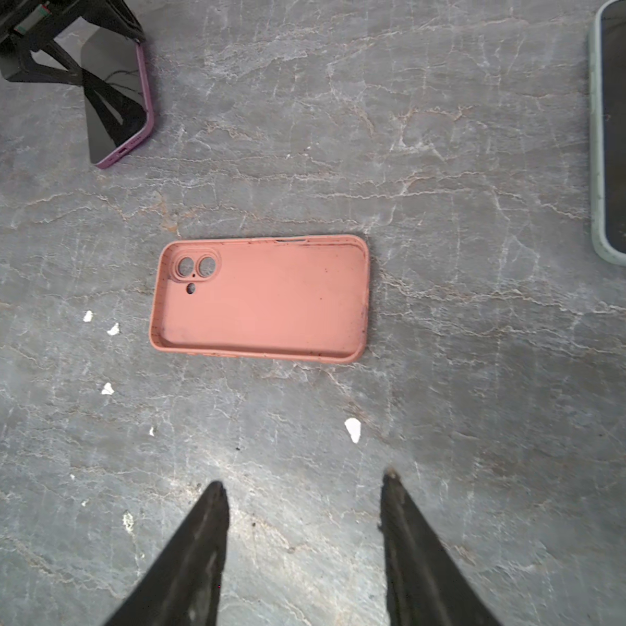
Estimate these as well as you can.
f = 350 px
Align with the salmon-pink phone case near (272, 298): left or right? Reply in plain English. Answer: I'd say left.
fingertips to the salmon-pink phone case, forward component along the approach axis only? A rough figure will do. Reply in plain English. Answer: Looks like 6 inches.
